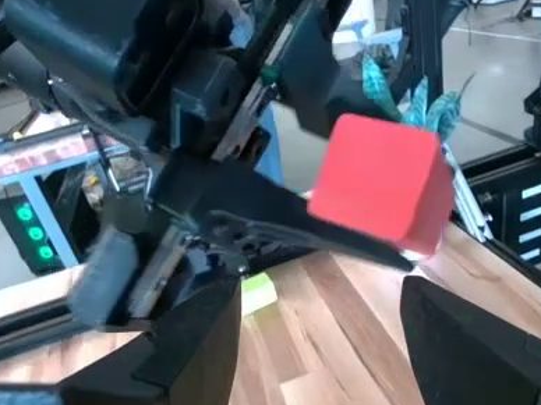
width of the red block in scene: 40 millimeters
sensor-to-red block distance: 119 millimeters
